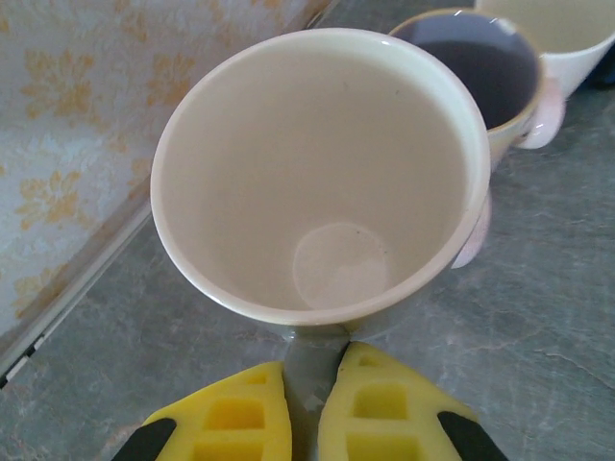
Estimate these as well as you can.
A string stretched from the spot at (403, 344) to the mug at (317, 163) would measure 17.3 cm.
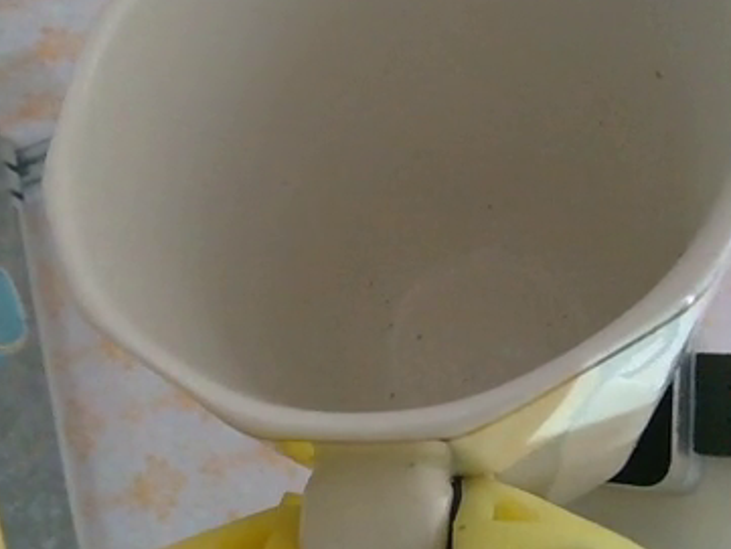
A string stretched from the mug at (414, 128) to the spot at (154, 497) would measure 65.1 cm.
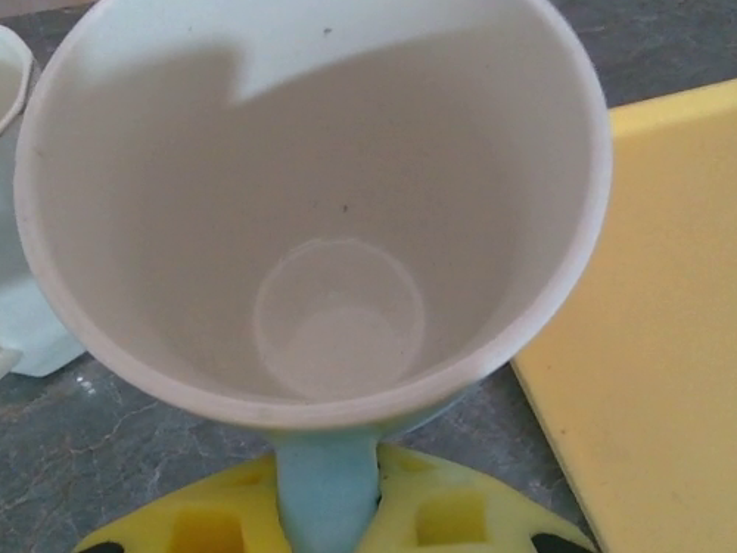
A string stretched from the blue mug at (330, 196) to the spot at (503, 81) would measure 5.3 cm.
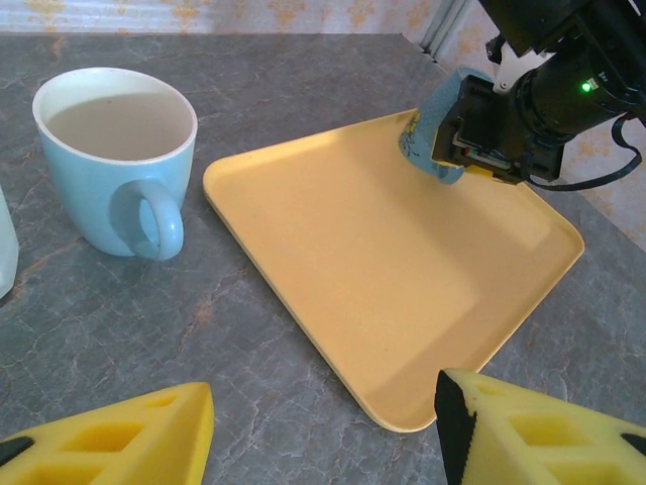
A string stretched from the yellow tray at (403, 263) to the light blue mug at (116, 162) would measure 25.3 cm.
